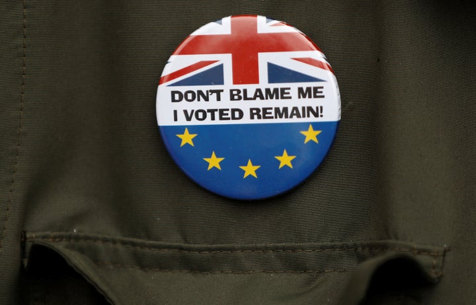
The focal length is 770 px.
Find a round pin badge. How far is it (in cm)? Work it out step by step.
Location: (248, 106)
Endpoints: (201, 27), (295, 185)
Size in the image = √((295 - 201)² + (185 - 27)²) = 184 px
Real size ≈ 5.8 cm
Distance = focal length · real size / size in the image = 770 · 5.8 / 184 = 24.3 cm
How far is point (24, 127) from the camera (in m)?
0.24
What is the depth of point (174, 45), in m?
0.25
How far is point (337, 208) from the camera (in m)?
0.24
